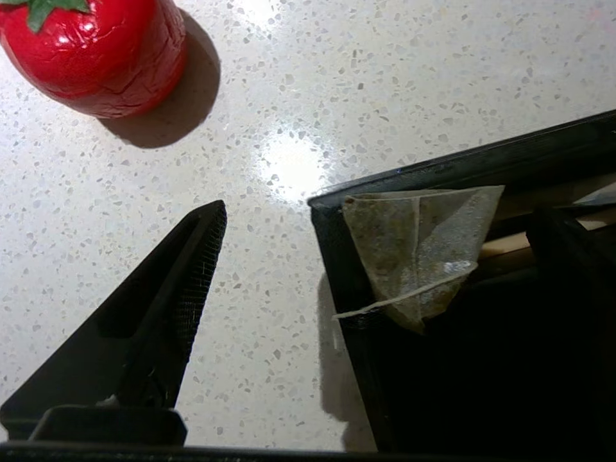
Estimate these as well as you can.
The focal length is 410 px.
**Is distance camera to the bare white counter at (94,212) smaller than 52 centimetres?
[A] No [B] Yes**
B

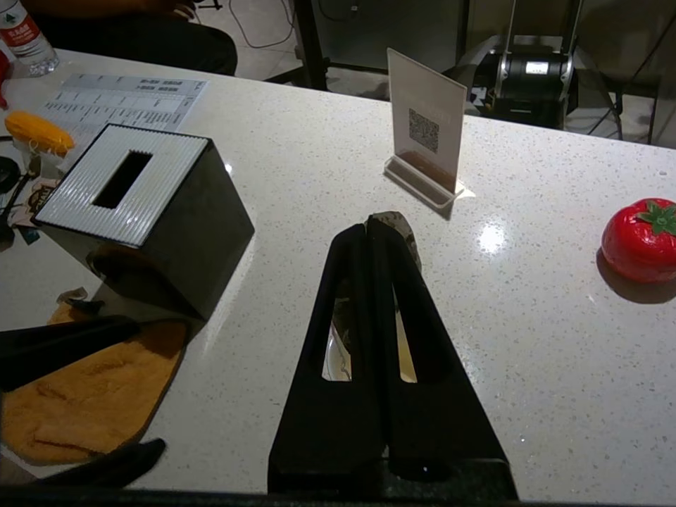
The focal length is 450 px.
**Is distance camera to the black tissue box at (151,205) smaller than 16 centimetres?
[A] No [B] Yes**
A

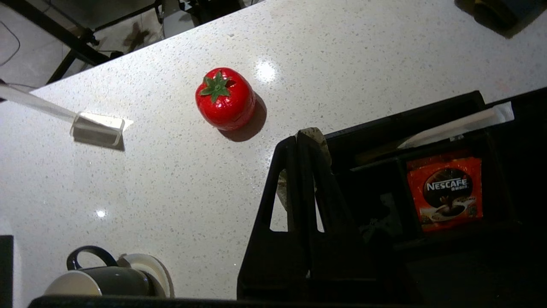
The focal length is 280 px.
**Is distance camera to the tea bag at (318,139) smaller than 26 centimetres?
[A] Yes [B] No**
A

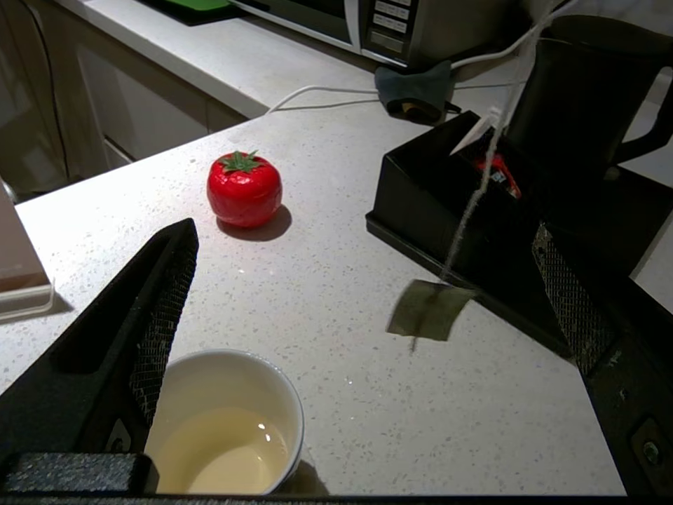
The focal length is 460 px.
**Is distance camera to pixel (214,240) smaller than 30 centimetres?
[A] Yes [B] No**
B

